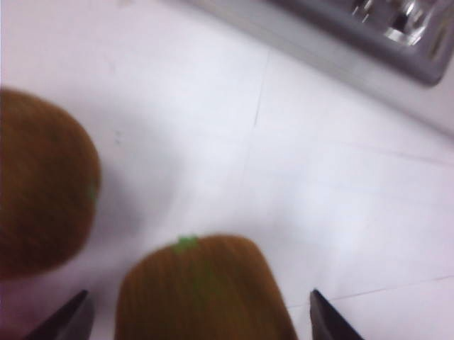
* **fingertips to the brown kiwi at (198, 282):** 0.005m
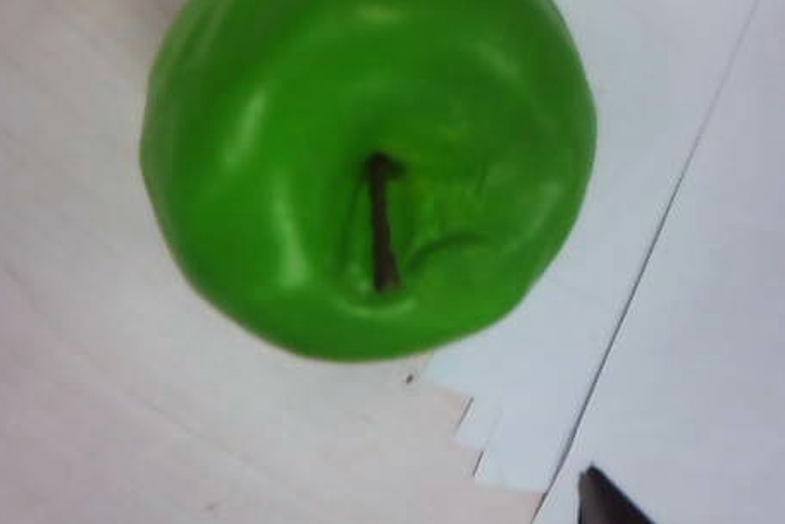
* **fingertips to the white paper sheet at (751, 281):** 0.183m
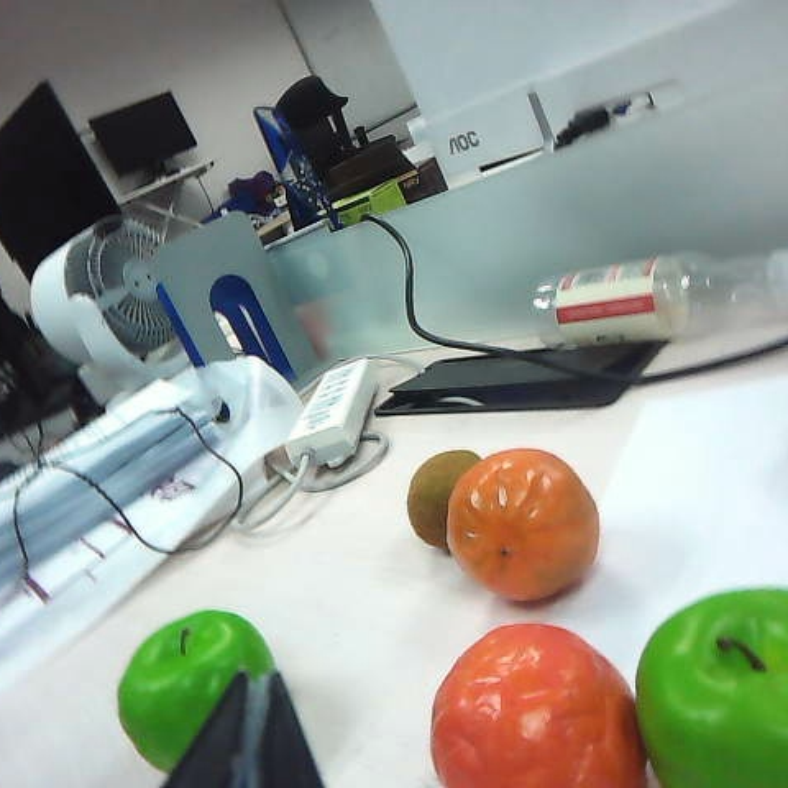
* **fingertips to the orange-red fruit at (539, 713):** 0.184m
